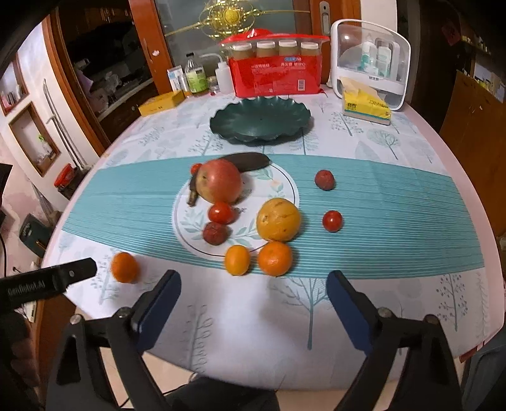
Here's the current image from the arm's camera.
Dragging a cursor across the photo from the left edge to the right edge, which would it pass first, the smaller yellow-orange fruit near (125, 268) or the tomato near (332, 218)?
The smaller yellow-orange fruit
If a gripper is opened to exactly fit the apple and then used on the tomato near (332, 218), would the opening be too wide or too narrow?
Too wide
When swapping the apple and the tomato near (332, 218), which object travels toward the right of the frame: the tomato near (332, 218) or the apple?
The apple
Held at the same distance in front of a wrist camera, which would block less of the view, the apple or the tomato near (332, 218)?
The tomato
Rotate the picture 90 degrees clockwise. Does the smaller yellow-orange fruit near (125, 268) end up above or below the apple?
Above
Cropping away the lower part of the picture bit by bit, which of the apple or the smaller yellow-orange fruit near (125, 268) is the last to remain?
The apple
